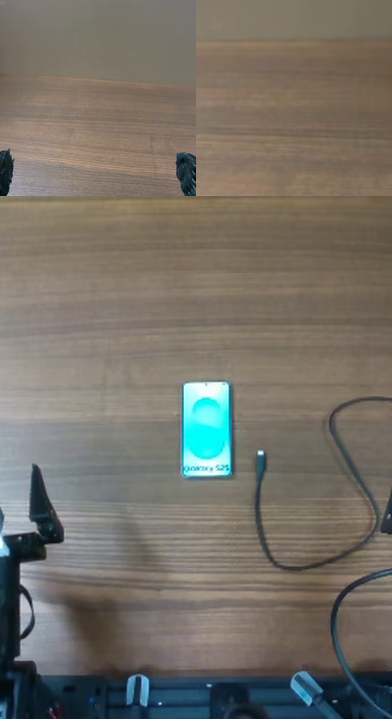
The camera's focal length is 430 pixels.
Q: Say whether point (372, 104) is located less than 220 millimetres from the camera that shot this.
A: Nope.
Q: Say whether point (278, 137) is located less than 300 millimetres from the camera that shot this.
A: Nope.
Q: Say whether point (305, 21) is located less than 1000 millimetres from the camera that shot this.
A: Yep.
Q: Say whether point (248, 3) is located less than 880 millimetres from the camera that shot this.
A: Yep.
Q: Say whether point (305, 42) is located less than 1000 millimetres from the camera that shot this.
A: Yep.
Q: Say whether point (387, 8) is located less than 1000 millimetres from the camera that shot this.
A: Yep.
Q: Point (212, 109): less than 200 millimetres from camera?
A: Nope.
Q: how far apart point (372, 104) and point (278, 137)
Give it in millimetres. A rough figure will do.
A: 118
